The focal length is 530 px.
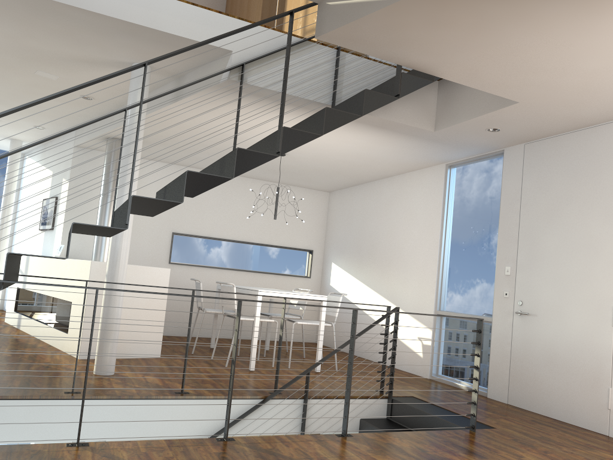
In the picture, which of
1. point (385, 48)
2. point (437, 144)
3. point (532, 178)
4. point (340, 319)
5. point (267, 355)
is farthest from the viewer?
point (340, 319)

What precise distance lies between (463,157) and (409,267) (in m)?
1.32

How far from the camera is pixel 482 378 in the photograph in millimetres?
4792

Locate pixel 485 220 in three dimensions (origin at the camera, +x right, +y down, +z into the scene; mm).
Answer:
(1668, -216, 4952)

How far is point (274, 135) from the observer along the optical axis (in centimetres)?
300

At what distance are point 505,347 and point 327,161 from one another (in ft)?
8.88

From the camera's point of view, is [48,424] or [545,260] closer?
[48,424]

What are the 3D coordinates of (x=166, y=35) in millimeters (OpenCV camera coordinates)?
(-950, -1414, 3606)

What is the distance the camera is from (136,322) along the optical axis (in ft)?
15.9

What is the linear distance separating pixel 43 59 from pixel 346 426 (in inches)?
144

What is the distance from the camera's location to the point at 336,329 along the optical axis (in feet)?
23.4

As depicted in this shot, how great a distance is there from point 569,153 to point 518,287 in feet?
3.73

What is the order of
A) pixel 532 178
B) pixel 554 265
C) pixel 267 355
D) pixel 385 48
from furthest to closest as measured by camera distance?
1. pixel 267 355
2. pixel 532 178
3. pixel 554 265
4. pixel 385 48

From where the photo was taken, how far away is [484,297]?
4.84 m

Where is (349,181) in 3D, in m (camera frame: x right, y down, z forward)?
(0.55, -0.81, 6.86)

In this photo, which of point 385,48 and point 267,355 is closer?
point 385,48

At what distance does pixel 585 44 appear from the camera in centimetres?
277

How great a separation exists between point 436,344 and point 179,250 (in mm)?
3514

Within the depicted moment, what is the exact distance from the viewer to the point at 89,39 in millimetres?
3795

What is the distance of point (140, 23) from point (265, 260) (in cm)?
435

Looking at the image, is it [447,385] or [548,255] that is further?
[447,385]

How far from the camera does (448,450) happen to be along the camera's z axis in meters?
2.88

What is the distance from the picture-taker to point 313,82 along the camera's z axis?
4.01 metres
